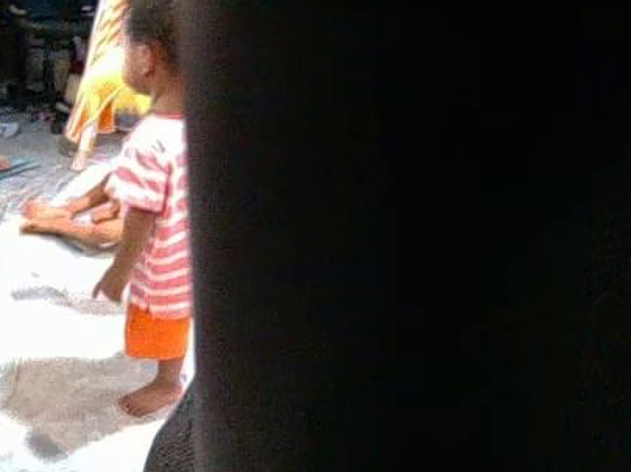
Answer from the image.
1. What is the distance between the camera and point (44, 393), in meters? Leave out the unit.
1.266
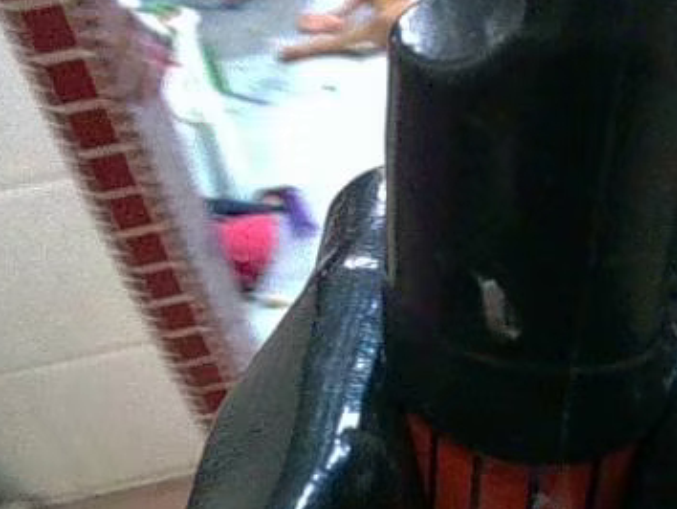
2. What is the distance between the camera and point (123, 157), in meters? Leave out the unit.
0.796
